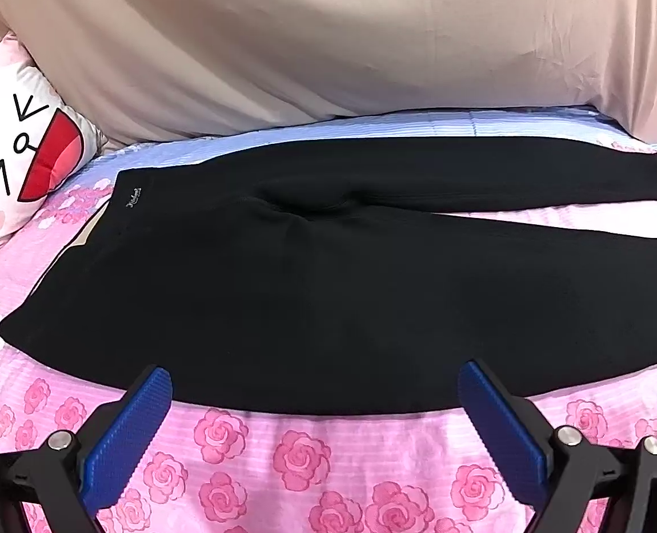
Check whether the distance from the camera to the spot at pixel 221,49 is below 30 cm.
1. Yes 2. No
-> 2
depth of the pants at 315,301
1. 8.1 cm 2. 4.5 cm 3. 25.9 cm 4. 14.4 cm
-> 3
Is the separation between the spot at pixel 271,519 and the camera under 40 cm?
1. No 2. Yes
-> 2
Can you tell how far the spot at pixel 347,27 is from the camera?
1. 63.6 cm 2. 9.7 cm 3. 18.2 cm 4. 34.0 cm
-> 4
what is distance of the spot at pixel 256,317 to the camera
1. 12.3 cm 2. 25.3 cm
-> 2
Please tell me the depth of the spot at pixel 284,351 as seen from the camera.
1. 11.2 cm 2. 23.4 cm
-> 2
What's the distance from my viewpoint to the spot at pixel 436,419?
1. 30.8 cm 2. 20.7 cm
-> 2
